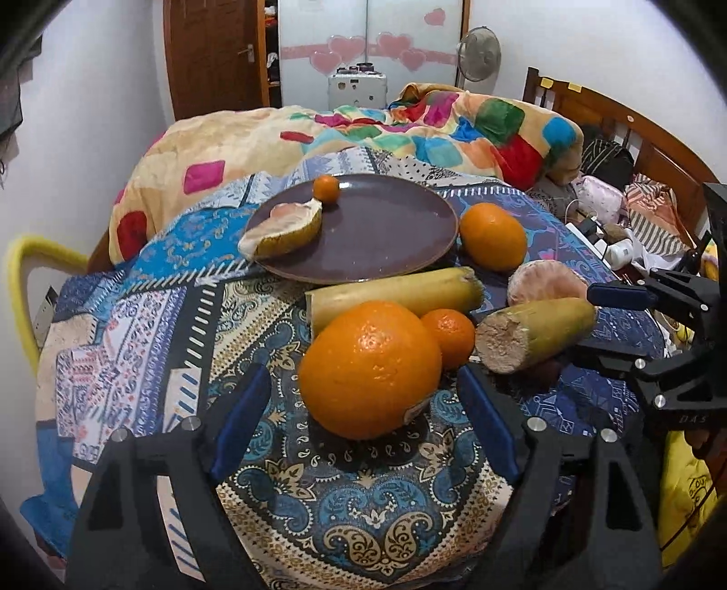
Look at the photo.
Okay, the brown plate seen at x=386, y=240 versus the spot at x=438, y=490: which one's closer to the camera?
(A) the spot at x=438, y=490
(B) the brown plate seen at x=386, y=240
(A)
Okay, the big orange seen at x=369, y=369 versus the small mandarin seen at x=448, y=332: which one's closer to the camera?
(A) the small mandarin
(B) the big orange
(B)
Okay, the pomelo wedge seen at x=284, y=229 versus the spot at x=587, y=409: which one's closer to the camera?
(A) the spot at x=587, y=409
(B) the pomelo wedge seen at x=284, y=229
(A)
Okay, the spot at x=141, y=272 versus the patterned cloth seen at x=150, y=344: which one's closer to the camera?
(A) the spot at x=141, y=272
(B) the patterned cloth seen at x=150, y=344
(B)
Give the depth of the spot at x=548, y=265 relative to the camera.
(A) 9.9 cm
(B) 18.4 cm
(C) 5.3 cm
(B)
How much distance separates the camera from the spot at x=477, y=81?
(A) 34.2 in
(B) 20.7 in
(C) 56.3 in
(C)
